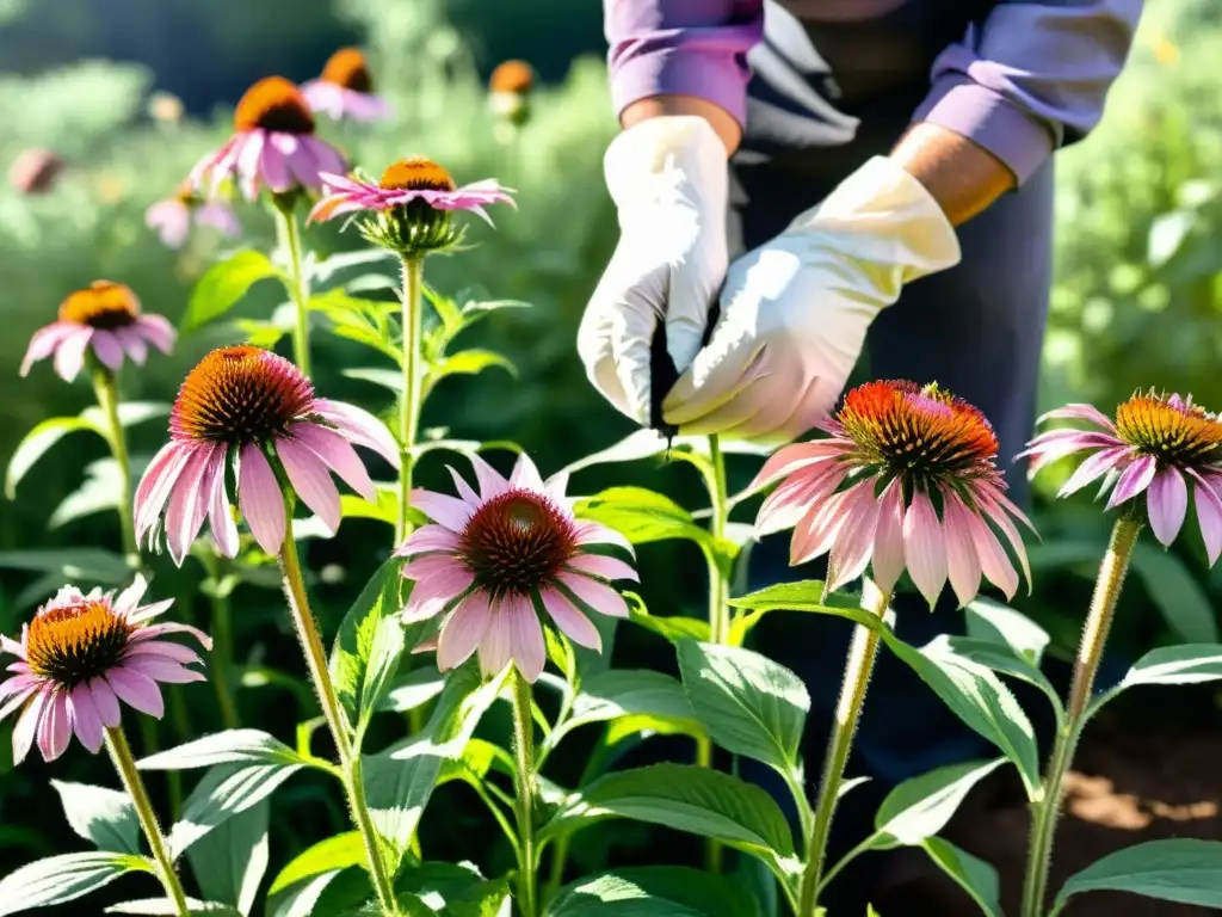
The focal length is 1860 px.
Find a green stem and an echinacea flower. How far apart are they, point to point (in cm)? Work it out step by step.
Green stem: pixel (409, 386), depth ≈ 100.1 cm
Echinacea flower: pixel (900, 494), depth ≈ 81.1 cm
Offset in the image plane ≈ 24.0 cm
Depth offset = 100.1 - 81.1 = 19.0 cm
Straight-line distance = √(offset in the image plane² + depth offset²) = √(24.0² + 19.0²) = 30.6 cm
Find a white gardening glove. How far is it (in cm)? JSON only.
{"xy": [658, 254], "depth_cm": 110.0}
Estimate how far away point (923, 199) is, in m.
1.12
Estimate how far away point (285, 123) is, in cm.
123.7
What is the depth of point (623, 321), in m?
1.06
